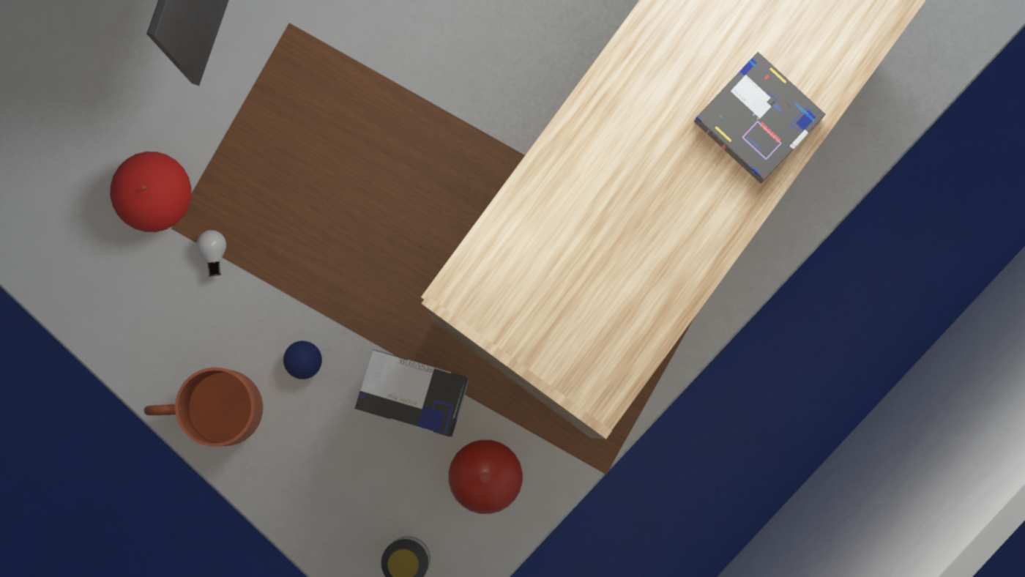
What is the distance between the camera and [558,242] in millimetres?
2344

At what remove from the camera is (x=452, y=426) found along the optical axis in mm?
2673

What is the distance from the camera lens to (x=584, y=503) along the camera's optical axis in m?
3.69

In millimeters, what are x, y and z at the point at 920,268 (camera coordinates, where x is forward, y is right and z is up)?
(3703, 559, 28)

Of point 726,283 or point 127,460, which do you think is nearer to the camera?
point 726,283

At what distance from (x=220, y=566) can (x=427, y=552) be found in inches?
39.92

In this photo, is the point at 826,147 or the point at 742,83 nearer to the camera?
the point at 742,83

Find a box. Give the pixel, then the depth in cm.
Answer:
(411,393), 262.6 cm

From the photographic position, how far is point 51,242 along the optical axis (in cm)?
279.3

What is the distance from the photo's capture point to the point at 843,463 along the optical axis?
137.03 inches

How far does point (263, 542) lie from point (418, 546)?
1026 millimetres

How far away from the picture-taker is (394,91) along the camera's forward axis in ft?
9.19

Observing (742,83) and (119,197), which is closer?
(742,83)

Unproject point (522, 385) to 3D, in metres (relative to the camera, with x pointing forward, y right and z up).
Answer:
(2.669, 0.010, -0.096)

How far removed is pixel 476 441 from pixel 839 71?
23.90 inches

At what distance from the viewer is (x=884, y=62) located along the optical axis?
2.80 meters

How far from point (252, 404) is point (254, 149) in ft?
0.92

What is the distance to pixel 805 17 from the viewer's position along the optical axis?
2.35 meters
